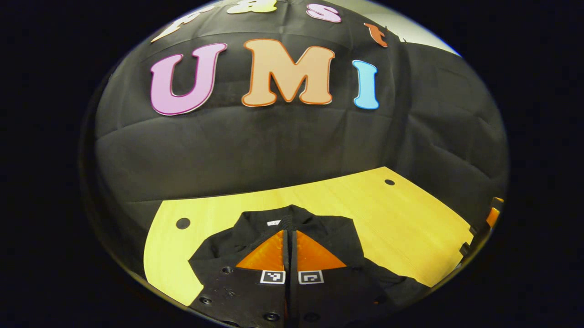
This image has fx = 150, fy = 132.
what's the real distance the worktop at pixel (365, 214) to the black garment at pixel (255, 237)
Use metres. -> 0.35 m.
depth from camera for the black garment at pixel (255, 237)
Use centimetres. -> 31 cm.
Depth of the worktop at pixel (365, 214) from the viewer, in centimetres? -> 41 cm.
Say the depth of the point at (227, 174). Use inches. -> 20 in.
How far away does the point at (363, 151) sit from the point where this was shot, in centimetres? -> 64 cm.
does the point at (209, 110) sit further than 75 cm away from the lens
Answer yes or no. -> No.
